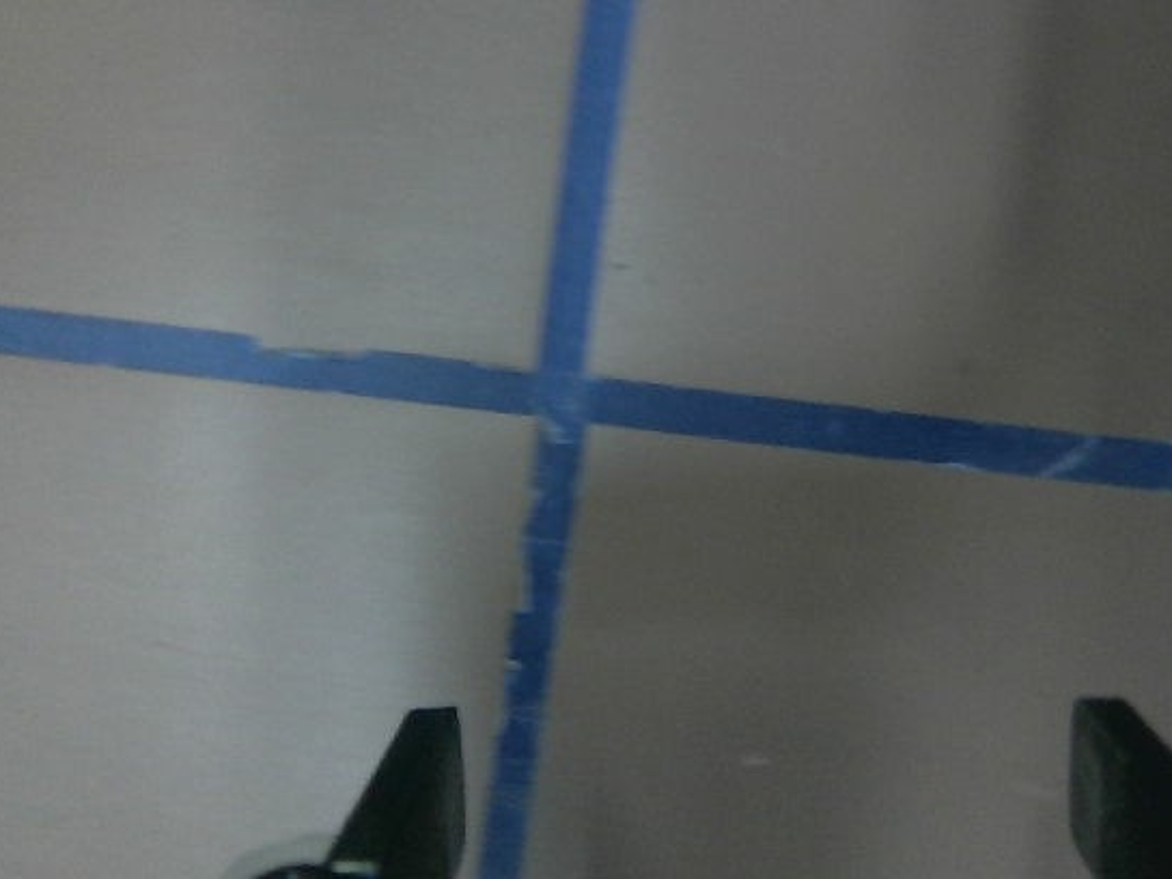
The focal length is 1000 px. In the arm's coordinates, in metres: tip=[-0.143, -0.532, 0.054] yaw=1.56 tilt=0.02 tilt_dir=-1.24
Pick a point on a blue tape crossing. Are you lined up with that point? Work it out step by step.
Blue tape crossing: pixel (561, 397)
Going straight down, the gripper lands at: (747, 600)
Offset right in the image ~ -0.037 m
Offset up in the image ~ 0.046 m
Image right, in the arm's axes = (cos(yaw), sin(yaw)) = (cos(1.56), sin(1.56)) = (0.011, 1.000)
Image up, in the arm's axes = (-sin(yaw), cos(yaw)) = (-1.000, 0.011)
Move = offset right * image right + offset up * image up = -0.037 * (0.011, 1.000) + 0.046 * (-1.000, 0.011) = (-0.046, -0.036) m
Goal = tip + move = (-0.143, -0.532) + (-0.046, -0.036) = (-0.189, -0.568) m
Length of the move = sqrt((-0.046)**2 + (-0.036)**2) = 0.058 m
Lined up (within 0.02 m)? 0.058 >= 0.02, so no
